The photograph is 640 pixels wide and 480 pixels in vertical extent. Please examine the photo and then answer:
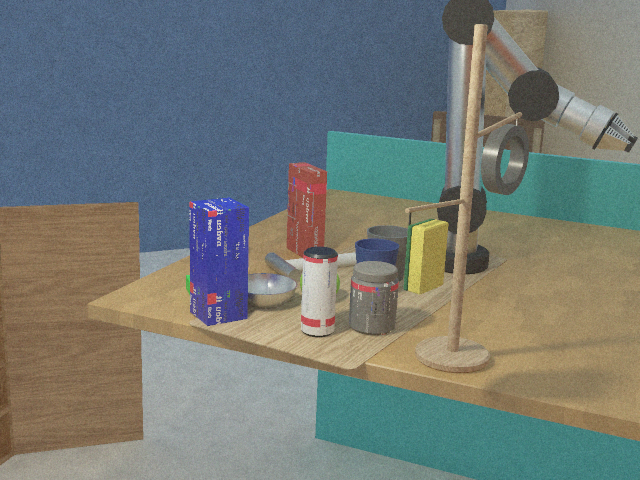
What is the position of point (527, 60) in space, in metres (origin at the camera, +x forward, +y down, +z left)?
(1.612, -0.335, -0.388)

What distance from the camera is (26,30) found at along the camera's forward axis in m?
3.770

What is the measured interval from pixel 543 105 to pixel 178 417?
1.572m

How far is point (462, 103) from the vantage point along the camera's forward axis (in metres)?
1.605

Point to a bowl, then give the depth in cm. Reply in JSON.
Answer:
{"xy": [269, 286], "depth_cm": 151.2}

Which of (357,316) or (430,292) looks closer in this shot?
(357,316)

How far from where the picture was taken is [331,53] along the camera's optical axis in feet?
14.484

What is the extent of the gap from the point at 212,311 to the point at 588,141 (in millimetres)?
772

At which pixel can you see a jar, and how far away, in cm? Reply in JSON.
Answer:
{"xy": [373, 298], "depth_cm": 133.4}

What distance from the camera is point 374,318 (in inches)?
52.86

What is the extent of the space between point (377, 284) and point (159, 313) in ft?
1.202

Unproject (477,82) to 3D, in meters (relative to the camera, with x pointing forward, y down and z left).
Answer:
(1.166, -0.213, -0.213)

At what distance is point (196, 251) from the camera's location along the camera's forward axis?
137.0 cm

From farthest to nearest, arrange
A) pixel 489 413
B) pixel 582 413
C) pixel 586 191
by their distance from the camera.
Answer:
pixel 489 413
pixel 586 191
pixel 582 413

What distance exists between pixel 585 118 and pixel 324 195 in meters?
0.512

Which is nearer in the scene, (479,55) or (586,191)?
(479,55)

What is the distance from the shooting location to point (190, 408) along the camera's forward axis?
8.924 feet

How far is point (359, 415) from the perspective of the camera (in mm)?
2489

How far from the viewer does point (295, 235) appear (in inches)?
69.16
